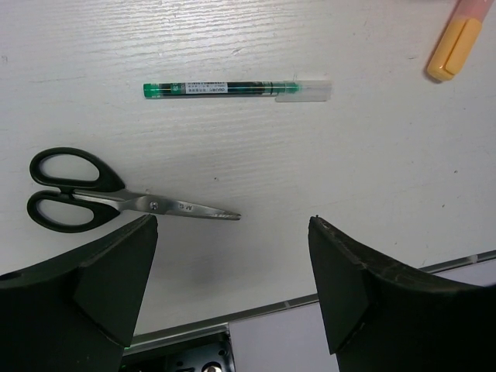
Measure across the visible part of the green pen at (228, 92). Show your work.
Physical span: about 14.1 cm
Edges: (144, 93), (330, 91)
Apparent span = sqrt((330 - 144)^2 + (93 - 91)^2) = 186 px
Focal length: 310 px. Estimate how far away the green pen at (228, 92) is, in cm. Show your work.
Distance from the camera = focal length * physical span / apparent span = 310 * 14.1 / 186 = 23.5 cm
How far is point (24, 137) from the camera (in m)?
0.21
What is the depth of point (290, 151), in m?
0.25
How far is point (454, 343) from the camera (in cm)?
5.0
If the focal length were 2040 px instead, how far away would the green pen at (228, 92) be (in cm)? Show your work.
Distance from the camera = focal length * physical span / apparent span = 2040 * 14.1 / 186 = 154.6 cm
